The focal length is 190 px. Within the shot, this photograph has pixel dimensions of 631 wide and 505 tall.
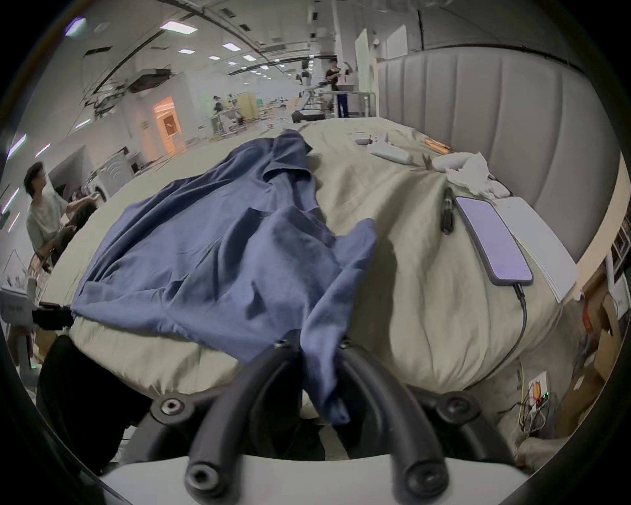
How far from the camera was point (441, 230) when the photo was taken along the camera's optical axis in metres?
0.189

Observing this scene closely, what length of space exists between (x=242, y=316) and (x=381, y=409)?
0.110 metres

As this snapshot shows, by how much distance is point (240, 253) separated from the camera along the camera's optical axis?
6.73 inches

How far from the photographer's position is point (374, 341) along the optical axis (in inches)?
4.65

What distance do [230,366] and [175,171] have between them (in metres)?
0.751

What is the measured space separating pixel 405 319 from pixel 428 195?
20.2cm

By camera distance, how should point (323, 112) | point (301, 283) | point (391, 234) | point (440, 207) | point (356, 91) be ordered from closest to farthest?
point (301, 283), point (391, 234), point (440, 207), point (356, 91), point (323, 112)

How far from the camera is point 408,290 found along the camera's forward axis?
0.141m

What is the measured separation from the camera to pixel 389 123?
651mm

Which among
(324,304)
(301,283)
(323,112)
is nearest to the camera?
(324,304)

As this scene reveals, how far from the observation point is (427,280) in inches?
5.73

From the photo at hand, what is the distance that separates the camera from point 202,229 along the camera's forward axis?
0.731 ft

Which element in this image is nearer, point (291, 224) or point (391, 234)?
point (291, 224)

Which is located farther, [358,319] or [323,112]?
[323,112]

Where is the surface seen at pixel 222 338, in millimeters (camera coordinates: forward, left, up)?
(113, 66, -61)

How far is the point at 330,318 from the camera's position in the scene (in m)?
0.101

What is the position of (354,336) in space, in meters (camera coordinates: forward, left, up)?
(0.123, -0.027, -0.059)

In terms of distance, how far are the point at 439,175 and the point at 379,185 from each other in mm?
149

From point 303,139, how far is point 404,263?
33.2 centimetres

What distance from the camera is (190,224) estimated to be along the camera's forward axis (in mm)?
242

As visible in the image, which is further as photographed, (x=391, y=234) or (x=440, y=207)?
(x=440, y=207)

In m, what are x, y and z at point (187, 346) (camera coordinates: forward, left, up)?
(0.120, 0.108, -0.079)

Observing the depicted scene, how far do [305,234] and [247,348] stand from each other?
0.103 m
